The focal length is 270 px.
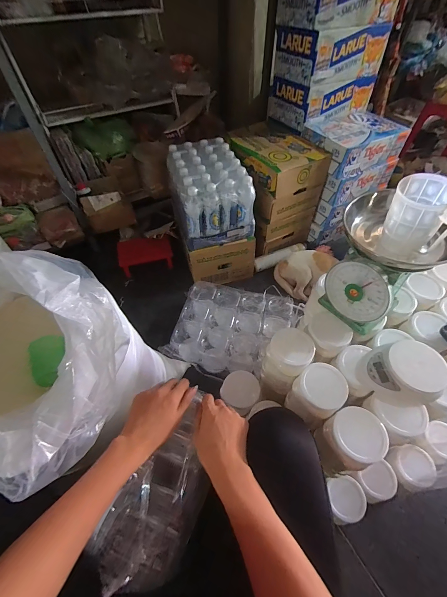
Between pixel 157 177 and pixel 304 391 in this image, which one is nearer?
pixel 304 391

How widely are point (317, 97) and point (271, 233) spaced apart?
21.85 inches

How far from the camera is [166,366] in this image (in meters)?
0.855

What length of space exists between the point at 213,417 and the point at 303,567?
8.19 inches

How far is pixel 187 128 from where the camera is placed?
132.6cm

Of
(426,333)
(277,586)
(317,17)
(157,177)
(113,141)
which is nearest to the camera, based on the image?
(277,586)

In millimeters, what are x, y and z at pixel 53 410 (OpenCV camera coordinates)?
(-228, 149, 364)

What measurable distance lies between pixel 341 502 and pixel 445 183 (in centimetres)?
69.2

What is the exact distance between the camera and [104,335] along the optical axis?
41.4cm

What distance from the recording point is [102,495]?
0.362 m

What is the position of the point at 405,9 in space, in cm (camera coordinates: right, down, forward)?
(97.1, -154.1, 145.4)

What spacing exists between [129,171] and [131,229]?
0.284 metres

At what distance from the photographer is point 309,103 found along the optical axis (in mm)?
1090

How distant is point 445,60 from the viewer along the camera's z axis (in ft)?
6.045

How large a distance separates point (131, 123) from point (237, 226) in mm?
841

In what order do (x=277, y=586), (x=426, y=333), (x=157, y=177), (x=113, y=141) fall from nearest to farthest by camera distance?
(x=277, y=586)
(x=426, y=333)
(x=113, y=141)
(x=157, y=177)

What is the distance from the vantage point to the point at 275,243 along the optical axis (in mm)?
1266

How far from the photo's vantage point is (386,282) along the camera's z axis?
0.508 meters

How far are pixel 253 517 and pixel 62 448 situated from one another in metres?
0.269

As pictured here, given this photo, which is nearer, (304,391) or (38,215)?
(304,391)

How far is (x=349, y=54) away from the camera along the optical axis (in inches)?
40.88

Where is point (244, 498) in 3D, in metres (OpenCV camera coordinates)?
(0.029, 0.272, 0.369)

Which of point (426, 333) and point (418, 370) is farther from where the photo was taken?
point (426, 333)
